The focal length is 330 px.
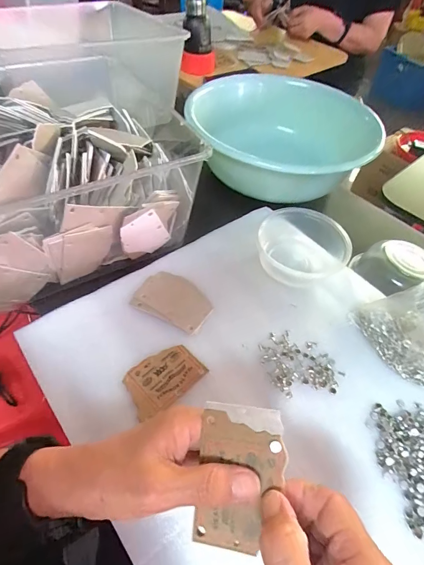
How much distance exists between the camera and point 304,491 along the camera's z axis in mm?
208

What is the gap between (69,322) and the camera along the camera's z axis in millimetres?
361

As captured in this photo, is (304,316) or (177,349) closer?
(177,349)

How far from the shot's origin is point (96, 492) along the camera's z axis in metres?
0.199

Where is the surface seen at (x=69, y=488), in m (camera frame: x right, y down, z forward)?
(-0.088, 0.127, 0.204)

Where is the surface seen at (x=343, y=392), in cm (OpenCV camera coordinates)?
(13.2, 11.0, 33.3)

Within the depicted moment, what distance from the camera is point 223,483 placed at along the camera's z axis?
20.1 cm

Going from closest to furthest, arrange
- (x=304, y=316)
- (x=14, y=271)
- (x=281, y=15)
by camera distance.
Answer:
(x=14, y=271) → (x=304, y=316) → (x=281, y=15)

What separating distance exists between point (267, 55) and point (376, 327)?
101.6 cm

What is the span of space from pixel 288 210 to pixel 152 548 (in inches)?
14.61

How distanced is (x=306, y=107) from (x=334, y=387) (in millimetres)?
484

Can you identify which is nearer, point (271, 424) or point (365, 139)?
point (271, 424)

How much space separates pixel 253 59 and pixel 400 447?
1128 millimetres

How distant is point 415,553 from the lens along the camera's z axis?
0.256 metres

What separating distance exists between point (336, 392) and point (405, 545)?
0.402 ft

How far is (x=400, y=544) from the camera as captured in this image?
0.258m

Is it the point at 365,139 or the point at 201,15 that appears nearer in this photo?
the point at 365,139

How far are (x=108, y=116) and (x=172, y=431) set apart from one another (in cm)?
42.8

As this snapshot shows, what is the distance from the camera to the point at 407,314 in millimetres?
347

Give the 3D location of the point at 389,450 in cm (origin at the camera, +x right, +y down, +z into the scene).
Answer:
(15.9, 15.0, 29.8)

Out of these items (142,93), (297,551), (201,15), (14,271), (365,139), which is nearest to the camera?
(297,551)

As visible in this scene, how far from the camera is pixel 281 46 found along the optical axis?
113.6cm

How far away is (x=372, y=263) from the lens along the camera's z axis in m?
0.441
